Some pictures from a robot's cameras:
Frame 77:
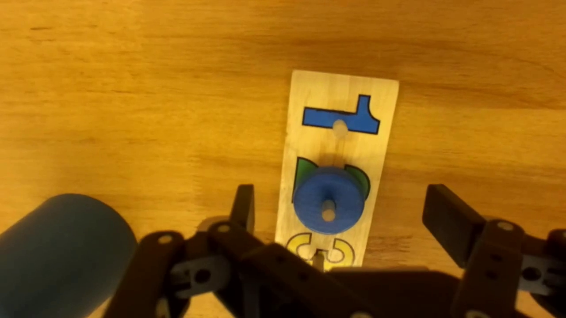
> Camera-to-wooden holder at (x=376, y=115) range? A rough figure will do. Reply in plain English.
The z-distance from the camera to the wooden holder at (x=376, y=115) is 0.17 m.
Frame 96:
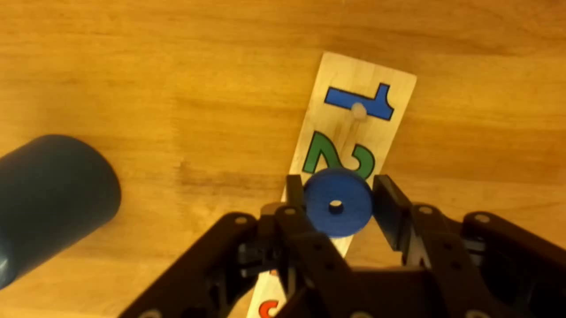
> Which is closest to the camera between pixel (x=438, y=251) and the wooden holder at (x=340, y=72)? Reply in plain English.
Between pixel (x=438, y=251) and the wooden holder at (x=340, y=72), the lens is nearest to pixel (x=438, y=251).
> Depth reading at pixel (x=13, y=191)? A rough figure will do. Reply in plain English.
The distance from the camera to pixel (x=13, y=191) is 0.17 m.
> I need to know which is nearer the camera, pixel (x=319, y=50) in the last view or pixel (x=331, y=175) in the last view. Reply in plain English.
Of pixel (x=319, y=50) in the last view and pixel (x=331, y=175) in the last view, the camera is closer to pixel (x=331, y=175) in the last view.
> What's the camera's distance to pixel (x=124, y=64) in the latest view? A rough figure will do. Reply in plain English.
From the lens, pixel (x=124, y=64) in the latest view is about 0.20 m away.
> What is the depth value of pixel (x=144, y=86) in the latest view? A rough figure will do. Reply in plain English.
Seen from the camera, pixel (x=144, y=86) in the latest view lies at a depth of 0.21 m.
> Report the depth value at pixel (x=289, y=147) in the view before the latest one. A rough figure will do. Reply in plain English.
Pixel (x=289, y=147) in the view before the latest one is at a depth of 0.18 m.
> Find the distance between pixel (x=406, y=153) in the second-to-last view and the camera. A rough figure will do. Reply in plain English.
By my estimate, pixel (x=406, y=153) in the second-to-last view is 0.18 m from the camera.
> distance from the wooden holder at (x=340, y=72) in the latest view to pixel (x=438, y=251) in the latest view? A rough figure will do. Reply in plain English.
A straight line from the wooden holder at (x=340, y=72) in the latest view to pixel (x=438, y=251) in the latest view would be 0.12 m long.
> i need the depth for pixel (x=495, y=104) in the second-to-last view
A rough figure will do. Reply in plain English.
Along the camera's viewing axis, pixel (x=495, y=104) in the second-to-last view is 0.17 m out.
